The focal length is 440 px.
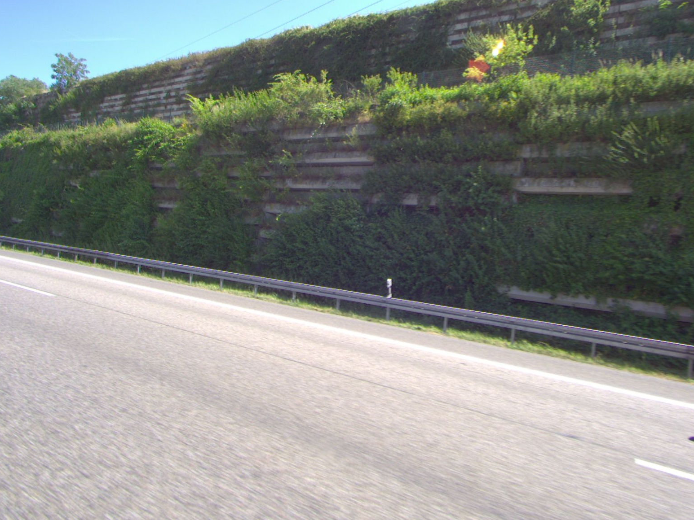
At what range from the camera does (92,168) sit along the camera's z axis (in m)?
32.2

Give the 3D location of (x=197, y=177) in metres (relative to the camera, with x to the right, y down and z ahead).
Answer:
(-8.30, -4.40, 25.08)

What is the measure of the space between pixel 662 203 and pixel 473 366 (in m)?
9.63

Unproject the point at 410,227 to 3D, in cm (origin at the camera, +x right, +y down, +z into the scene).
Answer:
(255, -126, 1756)

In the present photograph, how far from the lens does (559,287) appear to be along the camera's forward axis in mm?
13883

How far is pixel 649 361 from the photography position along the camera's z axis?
11.5 m

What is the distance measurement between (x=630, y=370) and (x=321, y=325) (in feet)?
24.2

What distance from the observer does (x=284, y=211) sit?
2117cm

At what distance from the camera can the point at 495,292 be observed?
1526 centimetres

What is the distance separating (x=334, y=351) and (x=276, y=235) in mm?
12943

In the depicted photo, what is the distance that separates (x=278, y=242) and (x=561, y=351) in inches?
500

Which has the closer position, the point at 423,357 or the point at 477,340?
the point at 423,357

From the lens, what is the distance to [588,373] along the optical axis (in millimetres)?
8872

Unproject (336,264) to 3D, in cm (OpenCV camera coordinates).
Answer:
(-44, 17, 1870)

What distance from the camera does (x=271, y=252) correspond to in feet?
66.5

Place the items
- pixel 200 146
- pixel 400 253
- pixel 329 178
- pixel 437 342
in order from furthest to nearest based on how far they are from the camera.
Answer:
1. pixel 200 146
2. pixel 329 178
3. pixel 400 253
4. pixel 437 342

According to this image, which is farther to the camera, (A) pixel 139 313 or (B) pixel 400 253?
(B) pixel 400 253

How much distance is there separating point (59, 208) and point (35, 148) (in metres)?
8.14

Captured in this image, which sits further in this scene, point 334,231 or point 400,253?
point 334,231

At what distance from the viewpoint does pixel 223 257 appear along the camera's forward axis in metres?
22.1

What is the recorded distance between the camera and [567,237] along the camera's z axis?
14337mm

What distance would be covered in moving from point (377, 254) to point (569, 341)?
732 centimetres

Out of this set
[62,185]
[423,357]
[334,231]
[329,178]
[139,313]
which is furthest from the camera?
[62,185]
